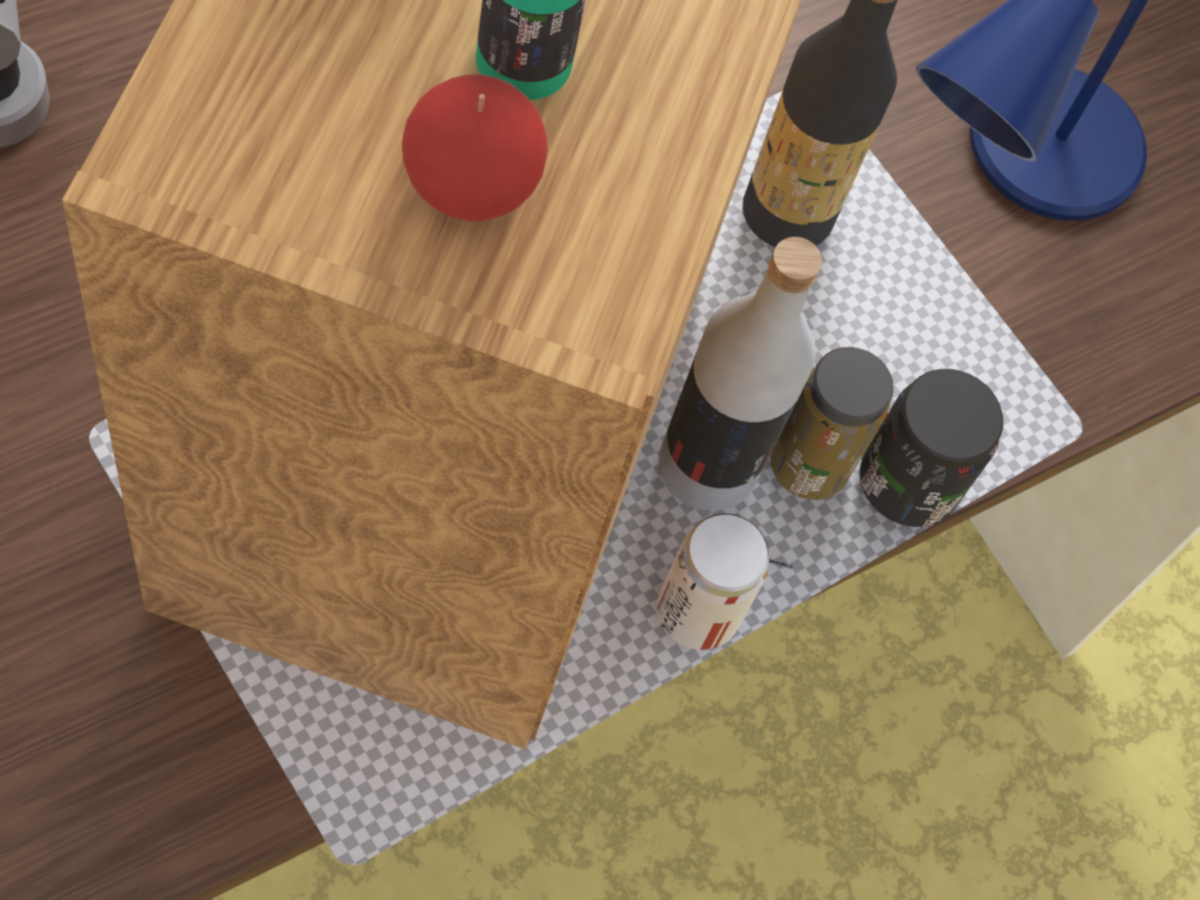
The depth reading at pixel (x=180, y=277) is ninety-four centimetres.
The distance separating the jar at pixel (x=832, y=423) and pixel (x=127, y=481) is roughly forty-eight centimetres.
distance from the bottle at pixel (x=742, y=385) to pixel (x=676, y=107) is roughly thirty-five centimetres
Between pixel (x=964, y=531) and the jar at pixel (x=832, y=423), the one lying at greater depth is pixel (x=964, y=531).
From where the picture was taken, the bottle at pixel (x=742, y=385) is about one hundred thirty-one centimetres away.
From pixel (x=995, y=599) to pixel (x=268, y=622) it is one hundred forty centimetres.
